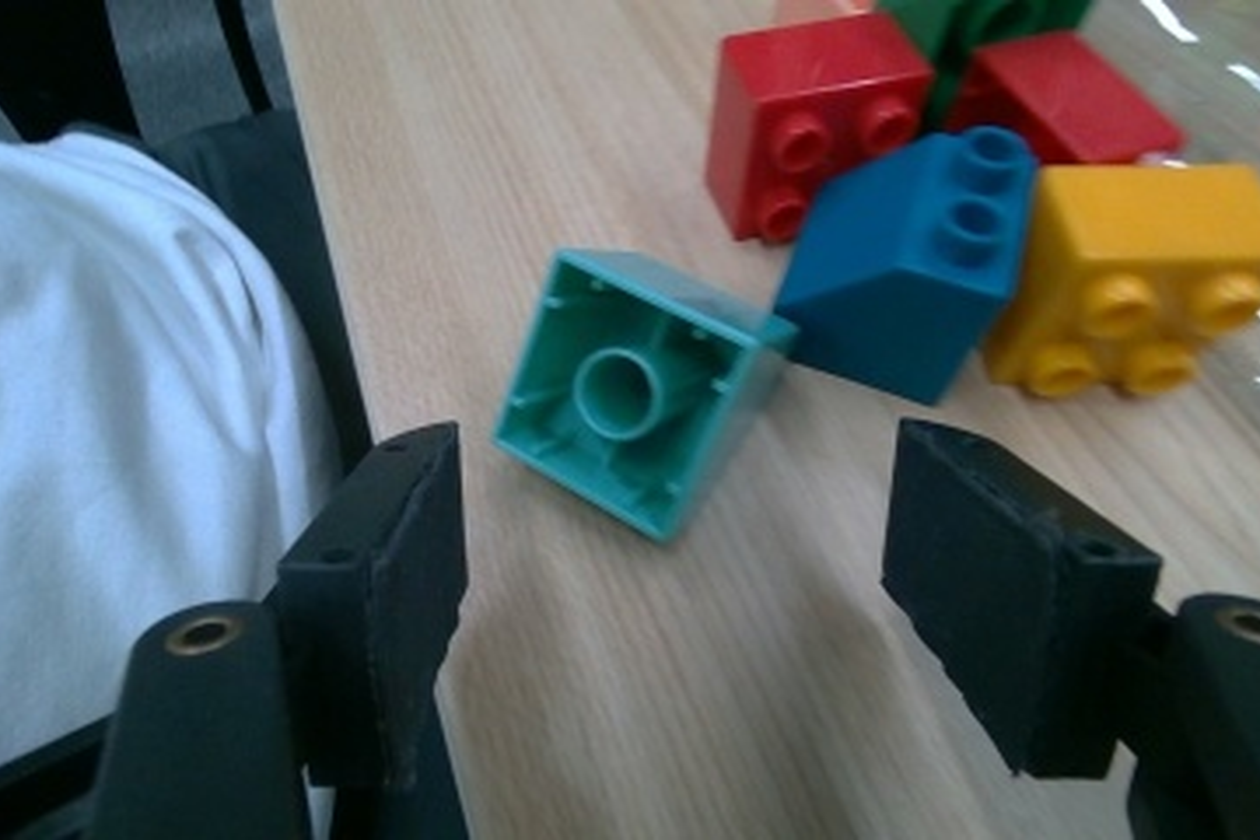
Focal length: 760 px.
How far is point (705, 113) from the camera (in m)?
0.17
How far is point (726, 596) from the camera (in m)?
0.11
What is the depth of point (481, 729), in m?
0.10
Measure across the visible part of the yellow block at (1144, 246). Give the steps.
Actual size ~ 3.7 cm
Endpoints: (1144, 166), (1144, 393)
Size in the image = 393 - 166 = 227 px
